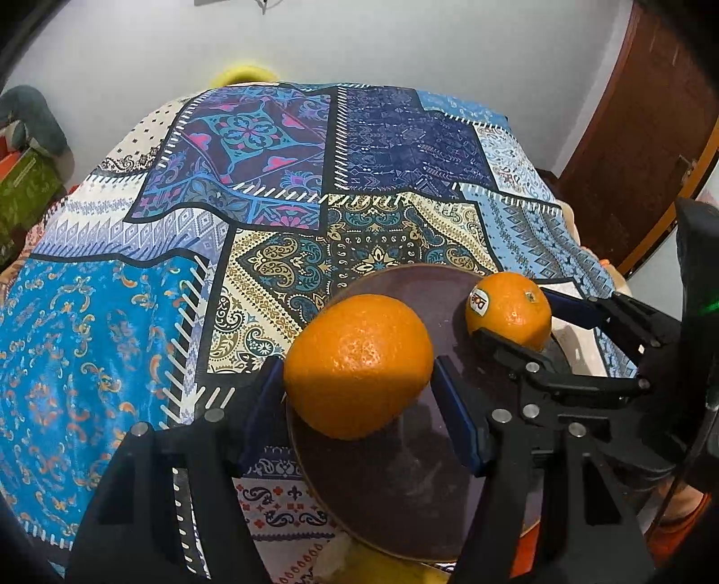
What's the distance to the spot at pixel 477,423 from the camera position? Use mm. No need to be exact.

69

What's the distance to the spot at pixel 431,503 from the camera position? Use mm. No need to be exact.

106

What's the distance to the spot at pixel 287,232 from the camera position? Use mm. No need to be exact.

215

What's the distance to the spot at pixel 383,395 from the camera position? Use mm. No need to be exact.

92

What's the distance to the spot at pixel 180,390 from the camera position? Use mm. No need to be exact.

126

